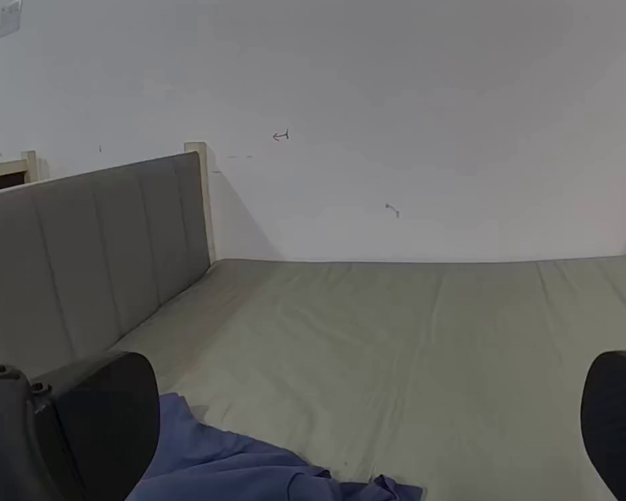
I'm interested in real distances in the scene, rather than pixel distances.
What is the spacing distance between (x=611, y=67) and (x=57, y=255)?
1458 mm

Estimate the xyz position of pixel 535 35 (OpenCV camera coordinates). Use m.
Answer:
(0.621, -0.589, 0.826)

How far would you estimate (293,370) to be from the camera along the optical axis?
0.671m

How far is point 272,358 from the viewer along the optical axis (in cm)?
71.2

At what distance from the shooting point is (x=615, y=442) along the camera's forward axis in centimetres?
6.1

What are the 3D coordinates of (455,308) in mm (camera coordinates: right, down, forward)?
(319, 140, 833)

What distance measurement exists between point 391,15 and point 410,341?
0.849 m

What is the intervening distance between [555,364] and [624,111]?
83.8 cm

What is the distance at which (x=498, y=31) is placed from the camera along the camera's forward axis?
849mm

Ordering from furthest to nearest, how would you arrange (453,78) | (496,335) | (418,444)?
(453,78)
(496,335)
(418,444)

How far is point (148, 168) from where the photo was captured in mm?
872

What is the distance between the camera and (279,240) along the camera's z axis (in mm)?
1203

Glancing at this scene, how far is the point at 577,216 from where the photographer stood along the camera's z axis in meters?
0.975

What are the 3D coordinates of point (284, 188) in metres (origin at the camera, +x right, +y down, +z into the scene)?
(-0.088, -0.184, 1.144)

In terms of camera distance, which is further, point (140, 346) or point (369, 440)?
point (140, 346)

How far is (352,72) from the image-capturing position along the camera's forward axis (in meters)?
0.986

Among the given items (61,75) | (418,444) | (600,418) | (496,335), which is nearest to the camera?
(600,418)

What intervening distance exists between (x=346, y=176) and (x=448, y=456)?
0.815 meters

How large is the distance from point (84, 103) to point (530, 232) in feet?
5.252

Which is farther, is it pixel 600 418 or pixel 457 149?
pixel 457 149

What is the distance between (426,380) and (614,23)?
1126 mm

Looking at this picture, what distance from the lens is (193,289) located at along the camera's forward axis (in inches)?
40.49

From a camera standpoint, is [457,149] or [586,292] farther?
[457,149]
